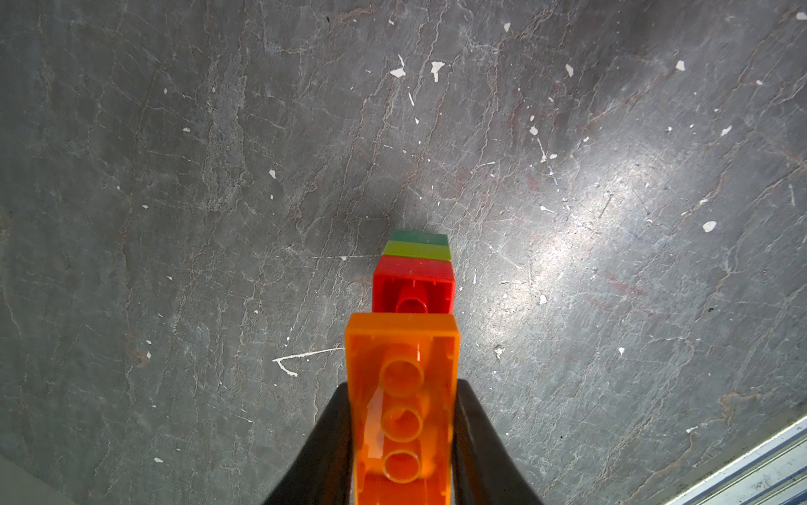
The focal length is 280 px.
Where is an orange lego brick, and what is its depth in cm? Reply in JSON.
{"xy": [402, 349], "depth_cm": 7.7}
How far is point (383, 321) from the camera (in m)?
0.079
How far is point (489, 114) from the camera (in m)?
0.181
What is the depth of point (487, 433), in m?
0.072
